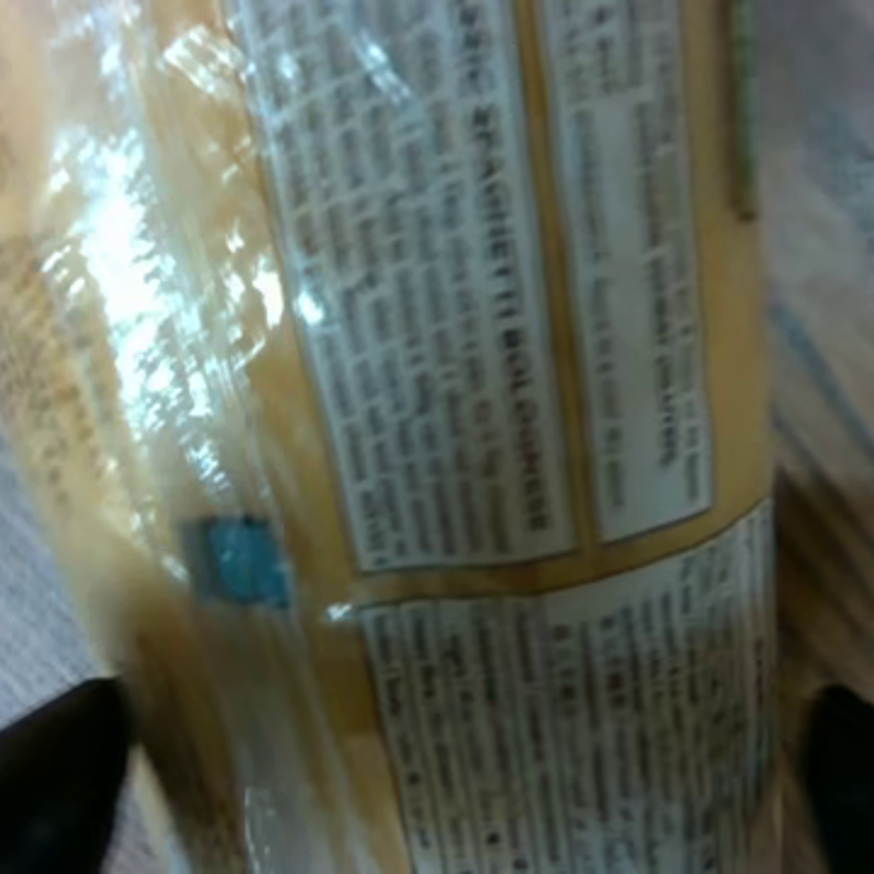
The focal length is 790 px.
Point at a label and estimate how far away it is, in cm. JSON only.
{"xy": [416, 270], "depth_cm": 5.3}
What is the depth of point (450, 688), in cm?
6.2
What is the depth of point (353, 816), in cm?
6.7
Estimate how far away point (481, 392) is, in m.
0.06
